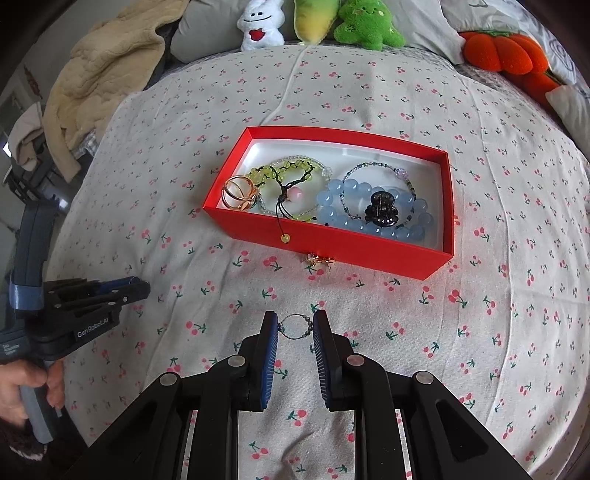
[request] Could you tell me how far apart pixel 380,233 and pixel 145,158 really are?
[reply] 36.4 centimetres
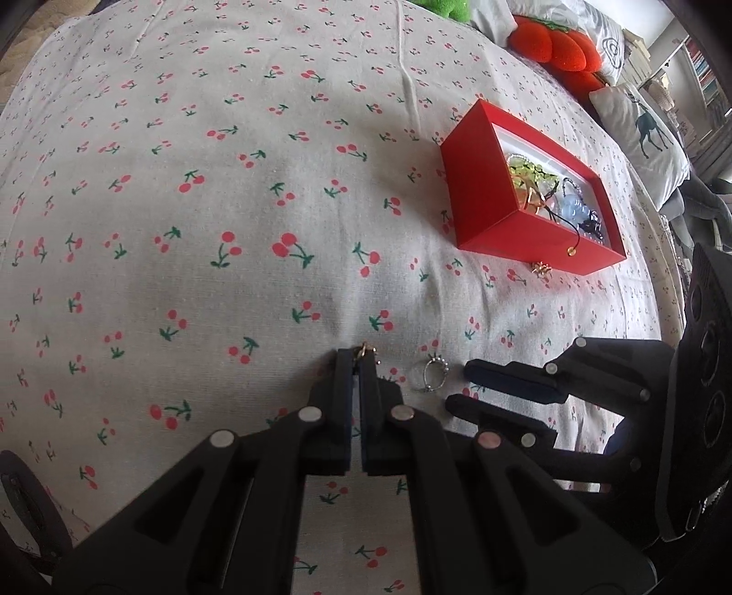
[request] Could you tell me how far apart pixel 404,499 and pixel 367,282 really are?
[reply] 10.8 centimetres
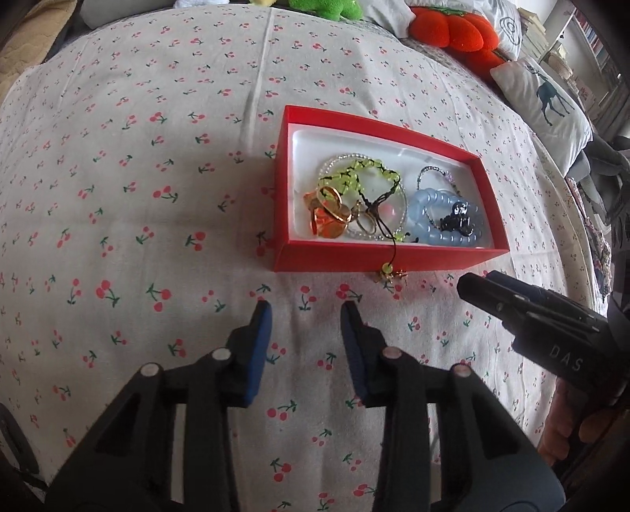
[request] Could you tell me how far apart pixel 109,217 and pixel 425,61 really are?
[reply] 50.3 centimetres
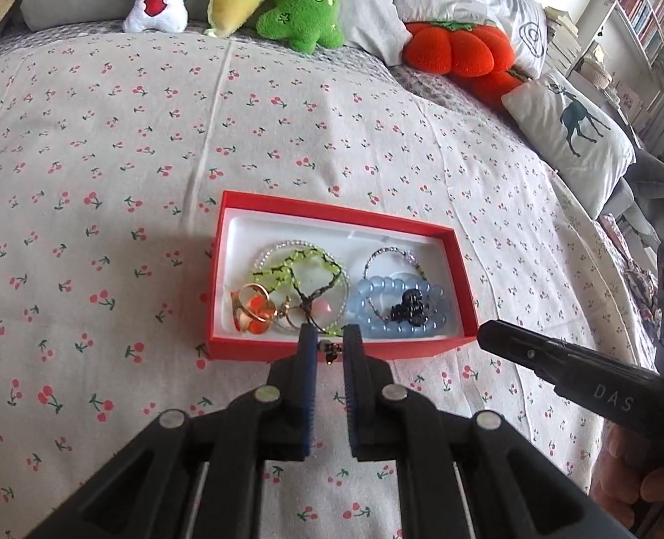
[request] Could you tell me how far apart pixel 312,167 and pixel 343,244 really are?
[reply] 11.8 centimetres
